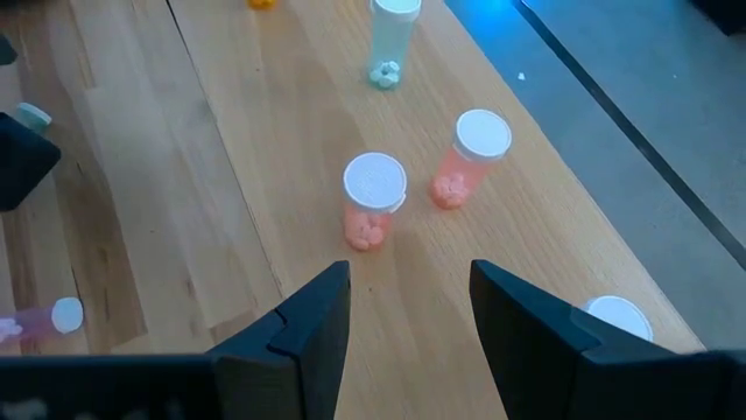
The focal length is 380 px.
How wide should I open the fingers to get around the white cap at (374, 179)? ~1.0 inches
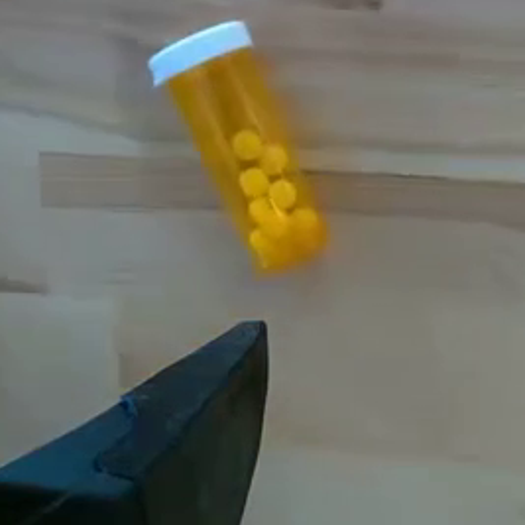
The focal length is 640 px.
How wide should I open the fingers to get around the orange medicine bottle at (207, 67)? ~0.9 inches
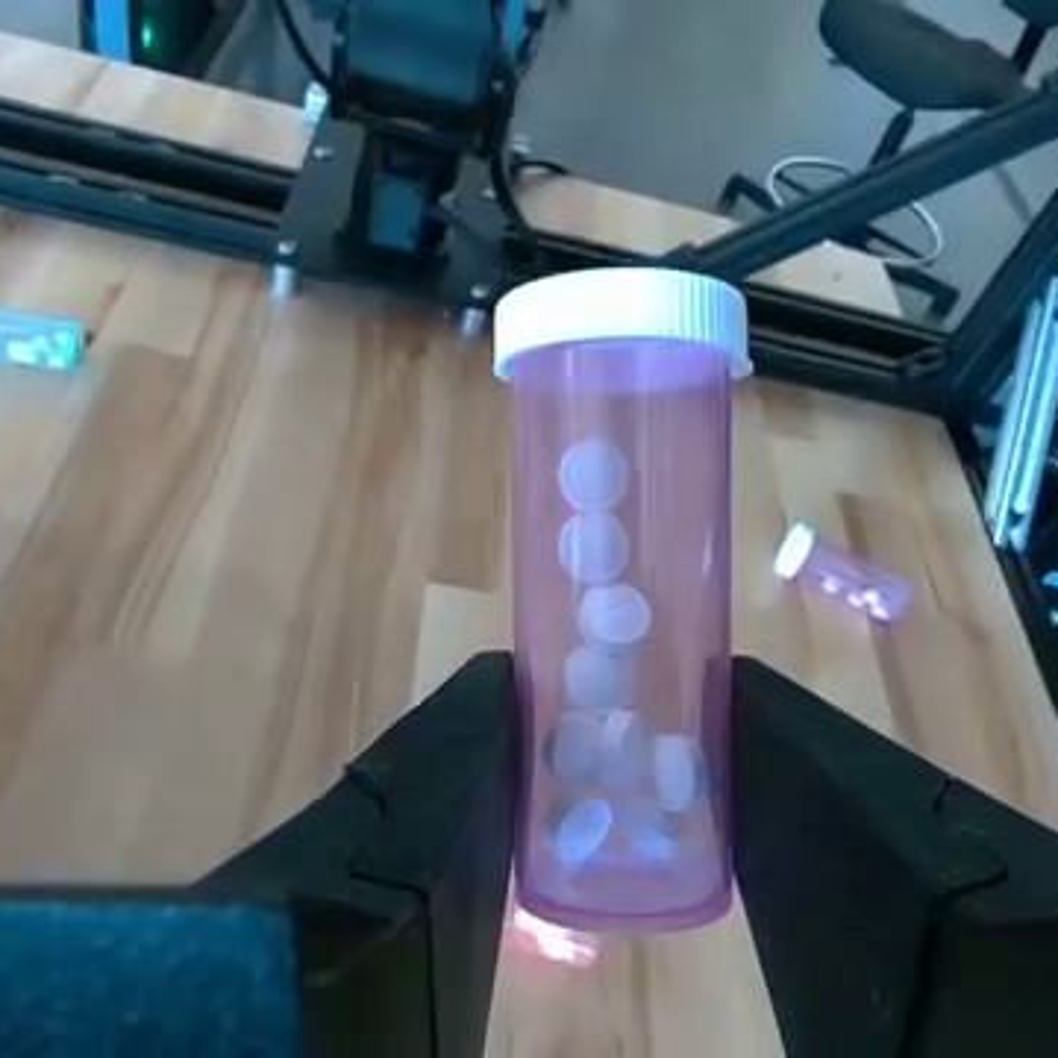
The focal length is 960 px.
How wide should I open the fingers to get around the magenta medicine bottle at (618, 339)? ~0.9 inches
